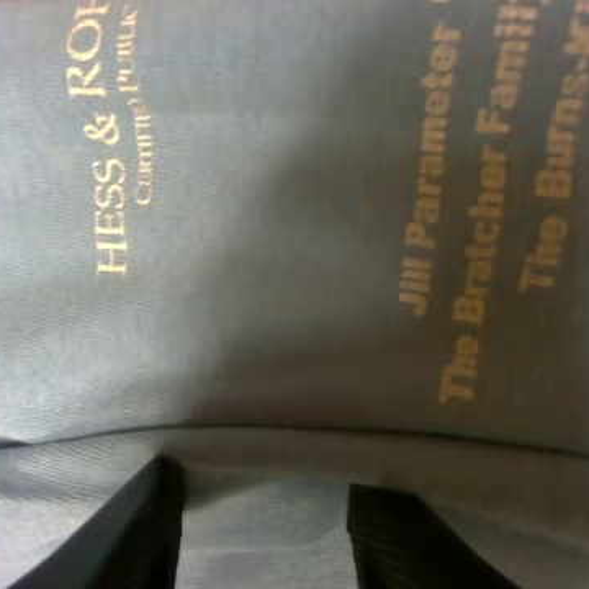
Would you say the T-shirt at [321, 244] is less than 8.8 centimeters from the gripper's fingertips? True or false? true
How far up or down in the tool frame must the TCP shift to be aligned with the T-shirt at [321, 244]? 4.0 centimeters up
